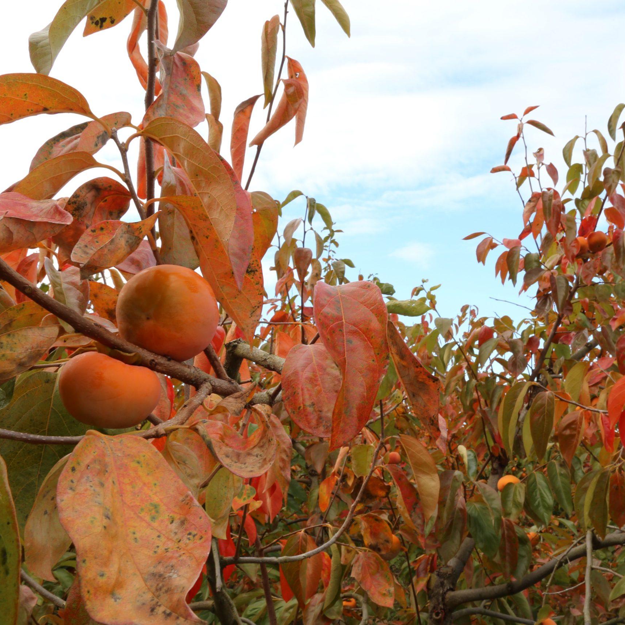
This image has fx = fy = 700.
Prompt: Which of these is closer to the viewer: the red leaf located at column 353, row 349 or the green leaf located at column 34, row 420?
Response: the red leaf

Prompt: From the image, estimate how long the ripe persimmon located at column 107, row 391 really is. I need it in centimetres. Round it.
Response: 7 centimetres

Prompt: distance from the green leaf located at column 34, row 420 to the red leaf located at column 353, row 349 in centimetres? Round it.
Response: 31 centimetres

Prompt: what is distance of the tree branch located at column 104, row 333 to the camera
I need it in centimetres. Round it.
Response: 50 centimetres

